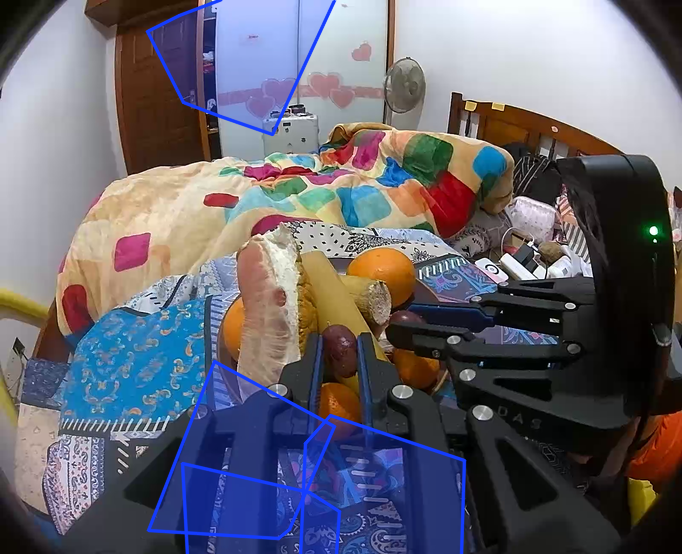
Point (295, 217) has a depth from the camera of 450 millimetres.
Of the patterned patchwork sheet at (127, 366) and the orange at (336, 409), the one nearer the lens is the orange.
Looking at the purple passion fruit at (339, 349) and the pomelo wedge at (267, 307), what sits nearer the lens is the purple passion fruit.
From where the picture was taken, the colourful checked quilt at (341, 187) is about 588 millimetres away.
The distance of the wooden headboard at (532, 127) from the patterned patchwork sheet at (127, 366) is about 1592 millimetres.
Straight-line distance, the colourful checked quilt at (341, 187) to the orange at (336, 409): 539 millimetres.
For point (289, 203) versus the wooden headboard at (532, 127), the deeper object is the wooden headboard at (532, 127).
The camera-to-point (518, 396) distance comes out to 72 millimetres.
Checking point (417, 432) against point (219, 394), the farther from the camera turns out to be point (219, 394).
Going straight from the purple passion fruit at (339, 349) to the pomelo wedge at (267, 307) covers 48 millimetres.
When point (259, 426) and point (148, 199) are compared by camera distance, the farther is point (148, 199).
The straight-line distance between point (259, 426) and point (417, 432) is 45 millimetres.
